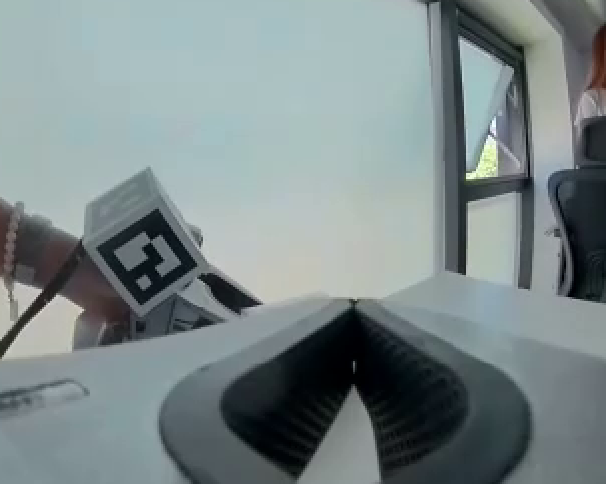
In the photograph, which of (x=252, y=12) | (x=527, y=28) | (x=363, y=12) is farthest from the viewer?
(x=527, y=28)

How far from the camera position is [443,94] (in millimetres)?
1015

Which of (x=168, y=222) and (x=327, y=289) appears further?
(x=327, y=289)

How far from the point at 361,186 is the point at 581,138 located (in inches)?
28.27

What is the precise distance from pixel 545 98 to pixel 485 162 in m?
0.561

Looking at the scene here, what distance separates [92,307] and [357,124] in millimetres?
864

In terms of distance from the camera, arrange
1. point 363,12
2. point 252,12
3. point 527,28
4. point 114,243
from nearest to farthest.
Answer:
point 114,243
point 252,12
point 363,12
point 527,28

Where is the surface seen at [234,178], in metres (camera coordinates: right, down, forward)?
(-0.176, -0.154, 0.753)

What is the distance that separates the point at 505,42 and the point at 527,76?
318 millimetres

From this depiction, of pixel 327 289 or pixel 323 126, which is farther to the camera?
pixel 327 289

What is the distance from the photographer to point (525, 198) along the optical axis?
1.599 m

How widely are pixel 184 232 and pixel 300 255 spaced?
0.685 metres

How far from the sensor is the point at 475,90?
135.6 centimetres

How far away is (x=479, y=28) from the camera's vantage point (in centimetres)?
103.0

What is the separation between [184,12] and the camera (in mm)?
582

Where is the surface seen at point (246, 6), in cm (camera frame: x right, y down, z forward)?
(-17.9, -60.7, 64.2)

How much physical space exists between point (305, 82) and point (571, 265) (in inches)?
42.36

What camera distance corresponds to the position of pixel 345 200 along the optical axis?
0.940 metres

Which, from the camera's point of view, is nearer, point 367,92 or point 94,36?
point 94,36

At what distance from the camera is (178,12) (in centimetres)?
57.6

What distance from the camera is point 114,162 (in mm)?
614

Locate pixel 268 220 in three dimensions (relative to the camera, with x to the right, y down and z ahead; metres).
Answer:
(-0.094, -0.057, 0.826)

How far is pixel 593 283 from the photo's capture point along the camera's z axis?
77.4 cm
